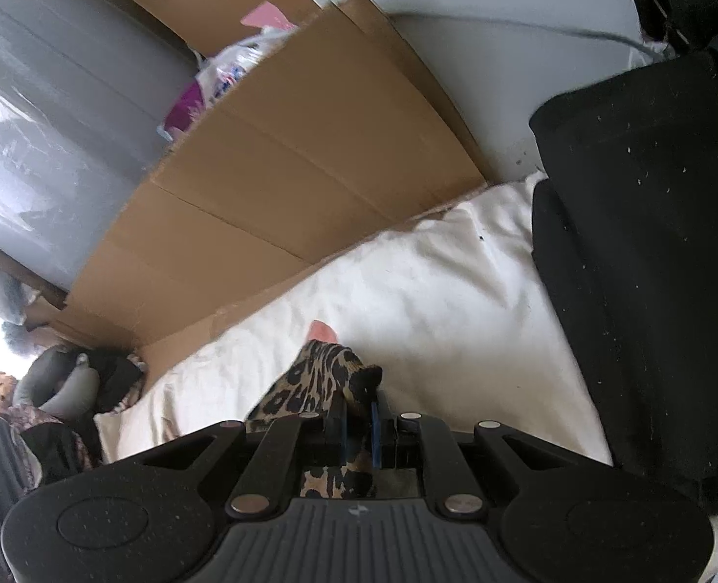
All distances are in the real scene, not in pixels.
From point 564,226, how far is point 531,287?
4.9 centimetres

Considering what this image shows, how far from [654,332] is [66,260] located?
2.506 ft

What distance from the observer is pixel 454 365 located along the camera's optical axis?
244mm

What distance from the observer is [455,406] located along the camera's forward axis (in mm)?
229

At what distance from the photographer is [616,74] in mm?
181

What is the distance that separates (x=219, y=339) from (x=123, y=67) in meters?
0.42

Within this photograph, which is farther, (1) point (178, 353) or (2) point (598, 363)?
(1) point (178, 353)

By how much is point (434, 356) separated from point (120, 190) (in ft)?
1.51

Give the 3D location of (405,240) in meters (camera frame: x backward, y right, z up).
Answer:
(-0.327, 0.042, 0.046)

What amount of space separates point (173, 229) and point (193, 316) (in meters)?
0.22

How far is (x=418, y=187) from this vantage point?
1.087 feet

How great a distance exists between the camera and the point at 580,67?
0.18 metres

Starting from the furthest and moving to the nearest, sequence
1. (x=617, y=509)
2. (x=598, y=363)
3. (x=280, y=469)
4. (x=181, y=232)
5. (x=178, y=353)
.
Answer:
(x=178, y=353)
(x=181, y=232)
(x=598, y=363)
(x=280, y=469)
(x=617, y=509)

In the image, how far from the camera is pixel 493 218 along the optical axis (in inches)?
11.14

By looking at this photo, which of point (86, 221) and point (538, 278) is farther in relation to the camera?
point (86, 221)

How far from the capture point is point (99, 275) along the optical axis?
1.589ft

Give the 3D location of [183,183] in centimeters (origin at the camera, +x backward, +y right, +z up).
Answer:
(-32.4, -17.5, 11.0)

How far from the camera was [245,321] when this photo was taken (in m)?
0.47

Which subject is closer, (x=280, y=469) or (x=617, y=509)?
(x=617, y=509)

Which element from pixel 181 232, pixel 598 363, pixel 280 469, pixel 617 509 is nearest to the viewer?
pixel 617 509

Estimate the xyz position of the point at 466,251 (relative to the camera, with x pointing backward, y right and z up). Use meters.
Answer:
(-0.281, 0.085, 0.033)

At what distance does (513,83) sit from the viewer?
21.0 centimetres

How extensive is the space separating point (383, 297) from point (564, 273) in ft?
0.52
